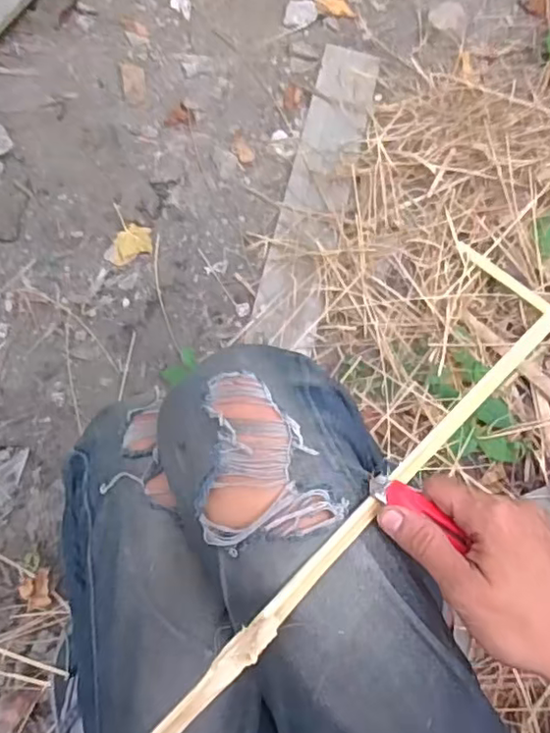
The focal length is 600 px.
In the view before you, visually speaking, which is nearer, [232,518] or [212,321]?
[232,518]

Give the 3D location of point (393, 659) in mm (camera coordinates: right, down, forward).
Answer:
(70, 172, 336)

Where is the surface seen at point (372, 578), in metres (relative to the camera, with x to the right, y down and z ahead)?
(0.058, 0.127, 0.346)

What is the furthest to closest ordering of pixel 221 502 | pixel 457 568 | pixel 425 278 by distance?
pixel 425 278
pixel 221 502
pixel 457 568

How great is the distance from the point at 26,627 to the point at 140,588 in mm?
475

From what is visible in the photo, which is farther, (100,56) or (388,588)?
(100,56)

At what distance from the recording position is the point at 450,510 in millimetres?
349

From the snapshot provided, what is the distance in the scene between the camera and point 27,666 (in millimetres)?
743

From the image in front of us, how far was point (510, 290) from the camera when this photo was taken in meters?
0.919

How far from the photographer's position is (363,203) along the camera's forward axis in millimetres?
1017

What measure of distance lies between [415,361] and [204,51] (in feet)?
2.334

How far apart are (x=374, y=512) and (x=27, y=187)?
0.926 meters

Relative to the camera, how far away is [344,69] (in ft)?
3.737

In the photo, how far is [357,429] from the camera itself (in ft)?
1.341

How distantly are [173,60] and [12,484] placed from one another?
2.605 ft

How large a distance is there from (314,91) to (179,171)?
0.975 feet

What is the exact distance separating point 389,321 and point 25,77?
29.82 inches

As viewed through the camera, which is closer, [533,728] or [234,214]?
[533,728]

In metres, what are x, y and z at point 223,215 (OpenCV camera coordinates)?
(-0.086, -0.255, 1.065)

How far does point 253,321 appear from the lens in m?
0.955

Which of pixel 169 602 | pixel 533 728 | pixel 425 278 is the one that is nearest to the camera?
pixel 169 602

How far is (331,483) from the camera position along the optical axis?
1.184 feet

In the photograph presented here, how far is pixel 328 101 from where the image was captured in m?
1.129
